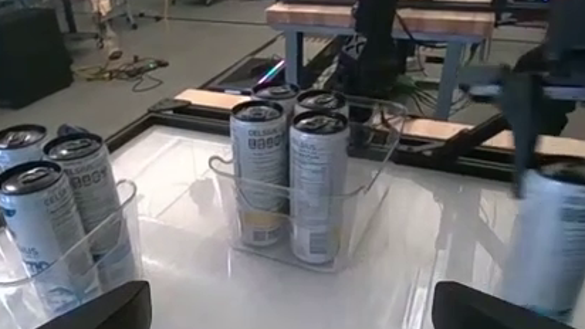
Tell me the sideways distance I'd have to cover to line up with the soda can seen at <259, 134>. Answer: left: 0.010 m
